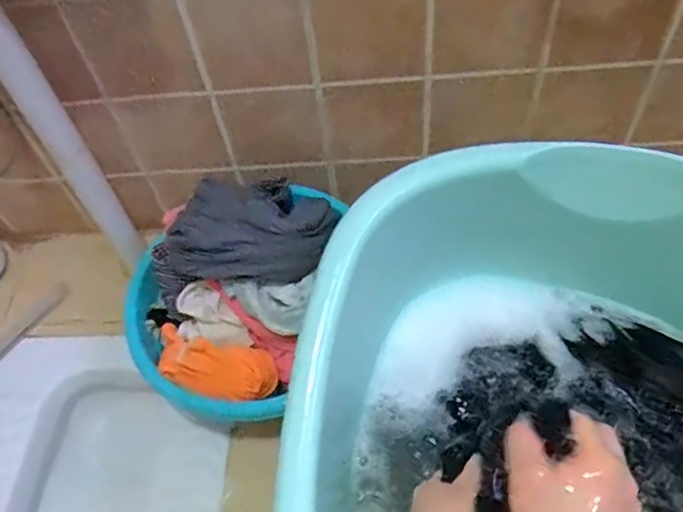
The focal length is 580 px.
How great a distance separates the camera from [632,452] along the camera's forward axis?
1.809 feet

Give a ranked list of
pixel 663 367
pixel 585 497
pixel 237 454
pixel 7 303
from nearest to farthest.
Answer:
pixel 585 497 → pixel 663 367 → pixel 237 454 → pixel 7 303

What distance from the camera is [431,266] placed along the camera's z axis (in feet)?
2.128

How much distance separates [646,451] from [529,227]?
0.255m

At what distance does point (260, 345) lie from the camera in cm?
77.3

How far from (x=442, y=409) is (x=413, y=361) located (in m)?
0.057

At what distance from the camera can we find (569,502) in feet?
1.176

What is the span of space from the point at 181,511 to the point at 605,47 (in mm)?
880

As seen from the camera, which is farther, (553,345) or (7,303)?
(7,303)

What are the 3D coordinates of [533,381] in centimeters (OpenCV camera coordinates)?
(19.8, 12.9, 59.5)

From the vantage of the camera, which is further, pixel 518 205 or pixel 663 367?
pixel 518 205

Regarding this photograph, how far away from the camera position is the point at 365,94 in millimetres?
837

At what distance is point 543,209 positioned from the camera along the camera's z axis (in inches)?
25.45

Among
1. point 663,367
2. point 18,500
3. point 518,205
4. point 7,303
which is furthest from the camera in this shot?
point 7,303

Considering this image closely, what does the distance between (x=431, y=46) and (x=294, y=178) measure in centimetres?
29.6

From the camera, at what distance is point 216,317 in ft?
2.483

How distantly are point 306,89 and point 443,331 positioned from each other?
40.7 centimetres

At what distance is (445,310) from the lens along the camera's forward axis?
0.634m

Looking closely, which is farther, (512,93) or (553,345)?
(512,93)

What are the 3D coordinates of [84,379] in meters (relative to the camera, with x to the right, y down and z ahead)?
(-0.428, 0.206, 0.961)

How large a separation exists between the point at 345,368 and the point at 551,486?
27.5 centimetres

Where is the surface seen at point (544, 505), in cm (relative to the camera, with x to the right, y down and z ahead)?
(12.6, 15.5, 35.8)

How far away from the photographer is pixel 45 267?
1063 millimetres
